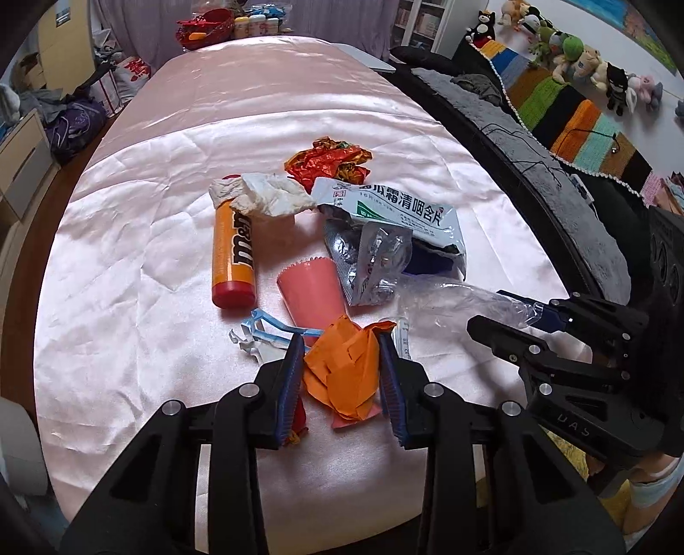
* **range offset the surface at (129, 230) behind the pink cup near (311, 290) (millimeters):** 34
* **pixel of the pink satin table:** (128, 265)
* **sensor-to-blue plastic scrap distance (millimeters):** 134
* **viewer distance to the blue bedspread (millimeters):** Not found
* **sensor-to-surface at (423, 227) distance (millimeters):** 171
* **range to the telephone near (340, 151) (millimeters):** Not in the image
